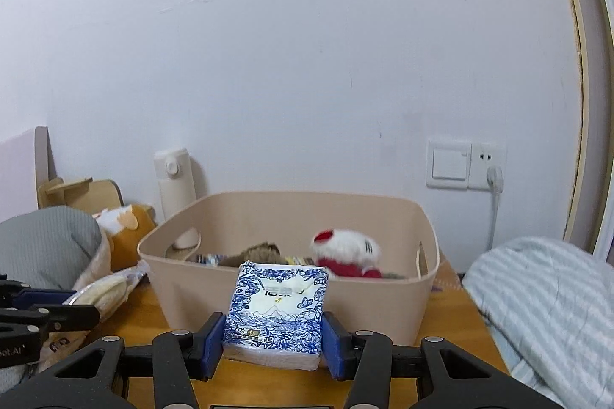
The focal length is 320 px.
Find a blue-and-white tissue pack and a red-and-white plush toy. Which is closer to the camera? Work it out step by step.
Blue-and-white tissue pack: pixel (274, 319), depth ≈ 14.1 cm
Red-and-white plush toy: pixel (347, 252), depth ≈ 27.7 cm
Comparison: 14.1 < 27.7
Answer: blue-and-white tissue pack
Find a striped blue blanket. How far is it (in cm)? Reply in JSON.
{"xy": [544, 296], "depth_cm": 31.1}
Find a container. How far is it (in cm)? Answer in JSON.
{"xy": [229, 222], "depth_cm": 46.6}
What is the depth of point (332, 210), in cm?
41.9
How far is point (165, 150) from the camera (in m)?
0.512
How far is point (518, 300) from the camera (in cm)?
33.1
